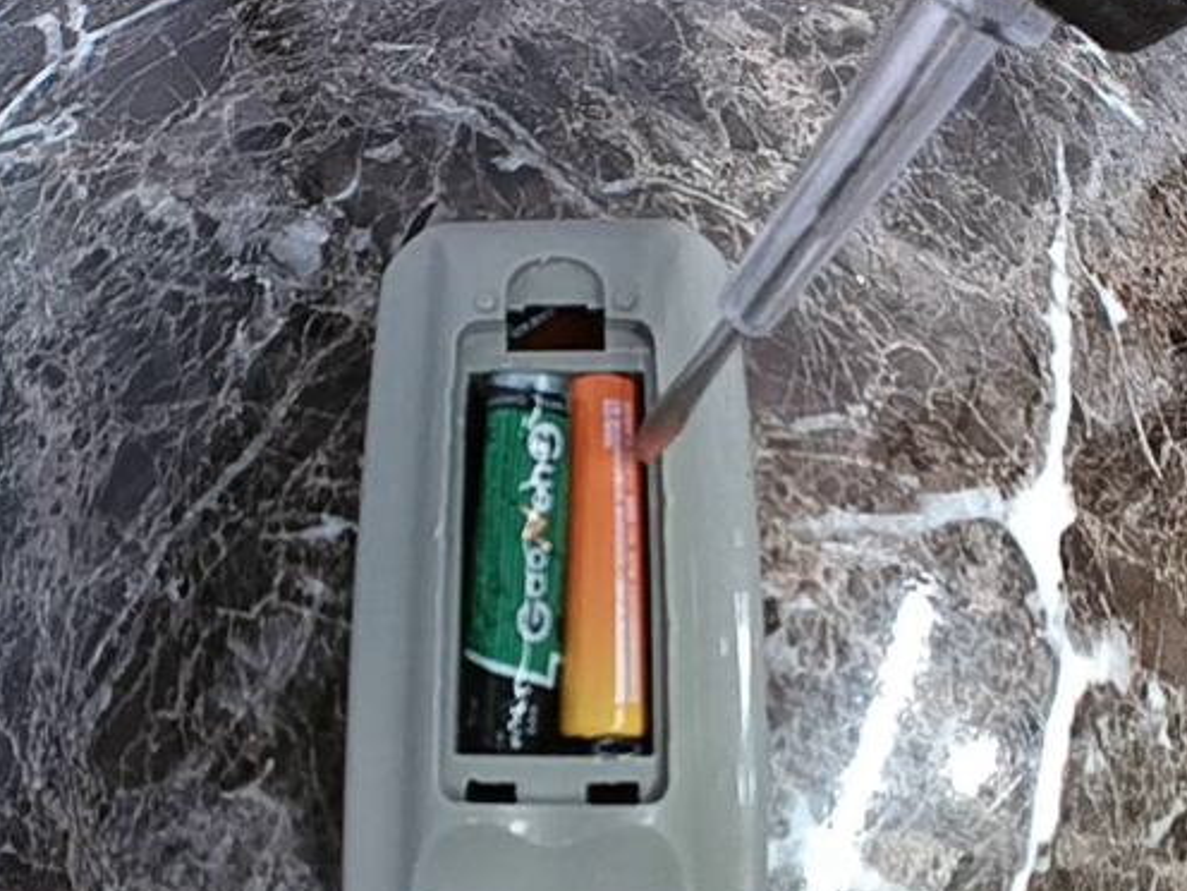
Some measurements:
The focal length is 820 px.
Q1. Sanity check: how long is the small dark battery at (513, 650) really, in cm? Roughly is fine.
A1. Roughly 4 cm at its longest.

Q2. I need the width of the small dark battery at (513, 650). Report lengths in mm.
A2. The small dark battery at (513, 650): about 11 mm.

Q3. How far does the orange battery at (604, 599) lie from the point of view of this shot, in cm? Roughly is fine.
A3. 9 cm.

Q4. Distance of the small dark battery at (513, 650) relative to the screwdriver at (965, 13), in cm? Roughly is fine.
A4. It's about 7 cm.

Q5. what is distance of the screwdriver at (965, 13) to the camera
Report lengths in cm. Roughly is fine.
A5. Estimated at 4 cm.

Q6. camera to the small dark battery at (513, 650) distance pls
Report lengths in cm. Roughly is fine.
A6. Around 9 cm.

